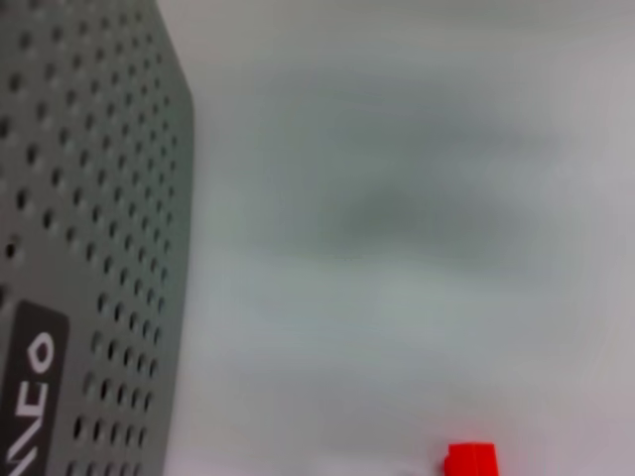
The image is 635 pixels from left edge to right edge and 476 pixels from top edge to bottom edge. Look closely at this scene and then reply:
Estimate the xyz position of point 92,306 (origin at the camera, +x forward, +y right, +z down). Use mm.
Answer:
(151, -54, 16)

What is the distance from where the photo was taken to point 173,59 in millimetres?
225

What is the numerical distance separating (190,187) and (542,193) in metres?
0.141

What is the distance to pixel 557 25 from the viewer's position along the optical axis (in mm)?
271

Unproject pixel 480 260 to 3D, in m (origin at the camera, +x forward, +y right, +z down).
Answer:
(0.235, 0.066, 0.007)

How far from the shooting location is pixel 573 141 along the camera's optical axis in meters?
0.250

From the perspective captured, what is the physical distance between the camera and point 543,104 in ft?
0.844

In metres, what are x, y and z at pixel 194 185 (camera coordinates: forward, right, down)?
(0.258, -0.049, -0.024)

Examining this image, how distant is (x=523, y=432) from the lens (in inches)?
8.30

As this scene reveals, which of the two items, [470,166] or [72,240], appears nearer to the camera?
[72,240]

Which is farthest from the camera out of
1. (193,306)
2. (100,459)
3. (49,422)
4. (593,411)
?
(193,306)

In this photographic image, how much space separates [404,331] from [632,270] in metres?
0.088

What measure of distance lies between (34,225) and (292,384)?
123 millimetres

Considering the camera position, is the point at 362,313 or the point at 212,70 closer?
the point at 362,313

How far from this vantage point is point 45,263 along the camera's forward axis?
13.0 cm

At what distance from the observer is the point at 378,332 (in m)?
0.228

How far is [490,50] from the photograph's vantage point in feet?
0.885

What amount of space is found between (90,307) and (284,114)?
14.4 cm

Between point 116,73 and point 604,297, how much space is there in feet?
0.606

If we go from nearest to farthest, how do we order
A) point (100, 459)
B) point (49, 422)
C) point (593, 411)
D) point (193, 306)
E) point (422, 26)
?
point (49, 422) < point (100, 459) < point (593, 411) < point (193, 306) < point (422, 26)

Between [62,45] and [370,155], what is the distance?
5.61 inches

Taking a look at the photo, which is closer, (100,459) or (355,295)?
(100,459)

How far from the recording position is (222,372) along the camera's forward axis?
228mm
